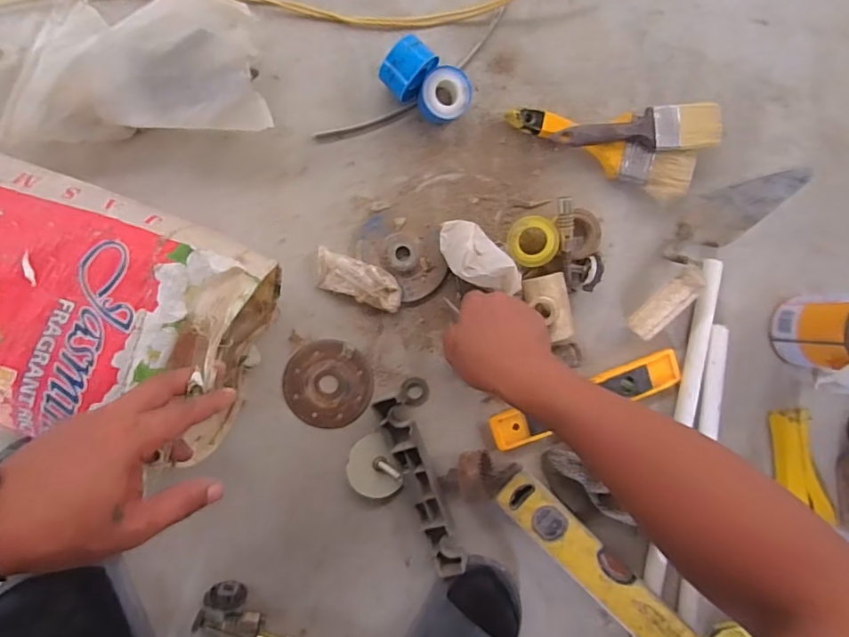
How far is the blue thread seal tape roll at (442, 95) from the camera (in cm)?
53.7
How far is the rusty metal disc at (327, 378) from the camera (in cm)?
53.9
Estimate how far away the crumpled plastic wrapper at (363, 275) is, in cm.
53.4
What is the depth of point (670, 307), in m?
0.542
